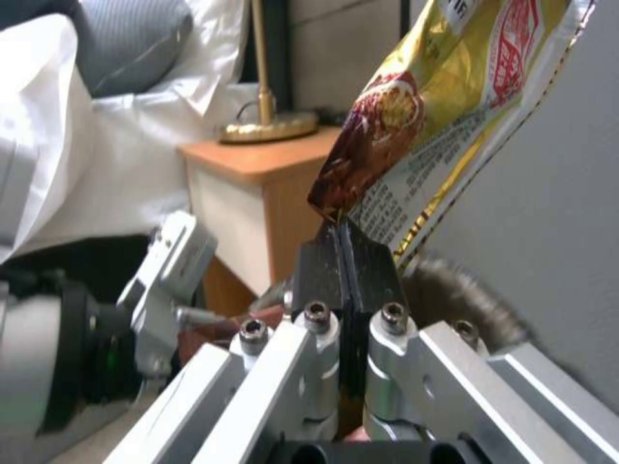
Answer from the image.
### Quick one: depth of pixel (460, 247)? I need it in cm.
54.4 centimetres

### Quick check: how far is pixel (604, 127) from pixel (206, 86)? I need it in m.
0.725 metres

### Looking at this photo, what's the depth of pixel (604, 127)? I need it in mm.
361 millimetres

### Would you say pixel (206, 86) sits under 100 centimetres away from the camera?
yes

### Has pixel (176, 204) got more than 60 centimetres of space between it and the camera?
yes

